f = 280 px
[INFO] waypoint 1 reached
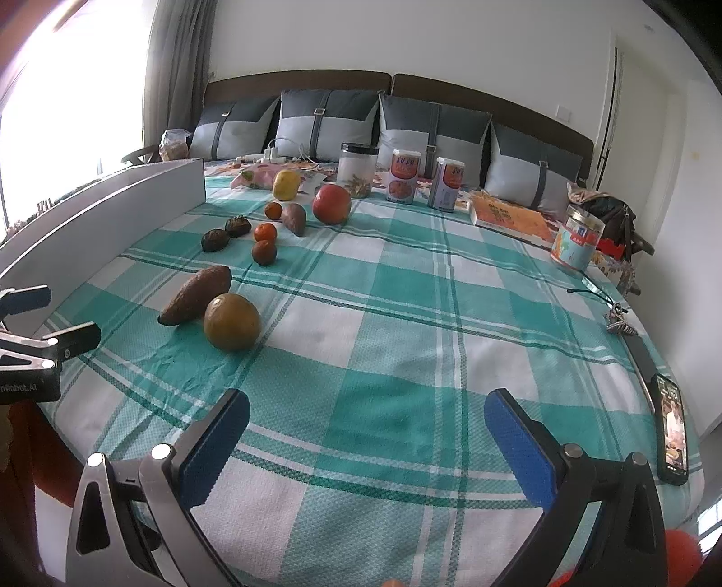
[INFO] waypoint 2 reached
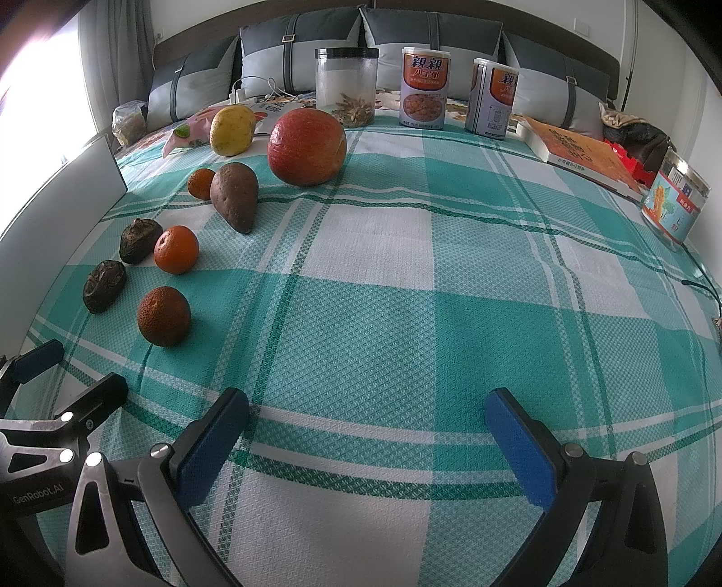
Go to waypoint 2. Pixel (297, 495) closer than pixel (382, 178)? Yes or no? Yes.
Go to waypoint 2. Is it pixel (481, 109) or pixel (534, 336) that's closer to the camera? pixel (534, 336)
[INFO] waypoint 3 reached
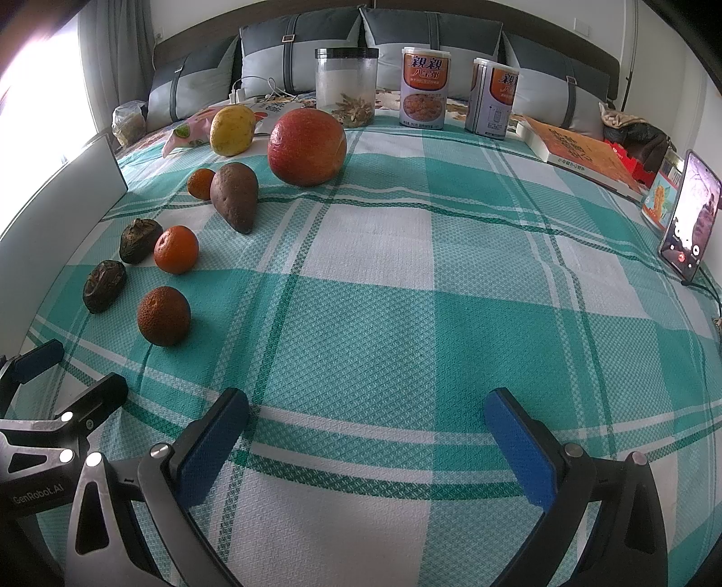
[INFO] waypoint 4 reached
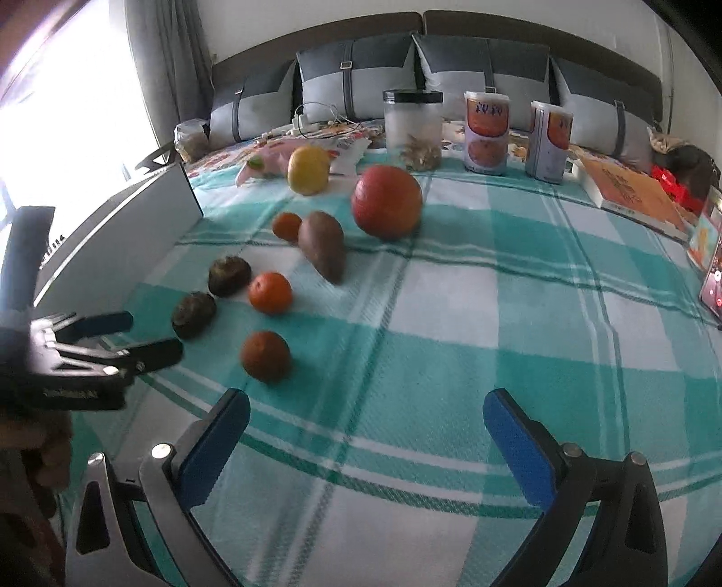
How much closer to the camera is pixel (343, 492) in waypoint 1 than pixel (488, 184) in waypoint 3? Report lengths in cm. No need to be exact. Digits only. 7
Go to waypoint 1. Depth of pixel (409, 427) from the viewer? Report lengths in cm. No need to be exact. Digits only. 18
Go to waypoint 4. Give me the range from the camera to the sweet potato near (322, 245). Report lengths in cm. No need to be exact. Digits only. 21
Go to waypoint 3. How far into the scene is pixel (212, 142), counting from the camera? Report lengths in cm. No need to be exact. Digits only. 24
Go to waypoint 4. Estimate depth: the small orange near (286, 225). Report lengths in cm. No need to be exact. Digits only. 25
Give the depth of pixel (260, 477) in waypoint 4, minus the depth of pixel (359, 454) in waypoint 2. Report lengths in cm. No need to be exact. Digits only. 3
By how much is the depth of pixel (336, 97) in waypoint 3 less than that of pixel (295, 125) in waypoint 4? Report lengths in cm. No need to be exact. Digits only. 67
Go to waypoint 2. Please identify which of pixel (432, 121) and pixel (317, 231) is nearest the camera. pixel (317, 231)
